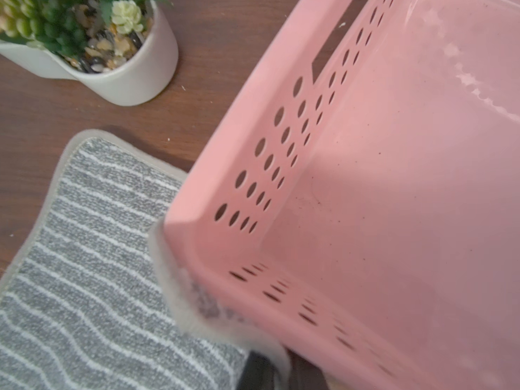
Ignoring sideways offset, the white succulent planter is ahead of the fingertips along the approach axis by 0.13 metres.
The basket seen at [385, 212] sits 0.11 metres from the gripper's fingertips.
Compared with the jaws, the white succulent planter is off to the left.
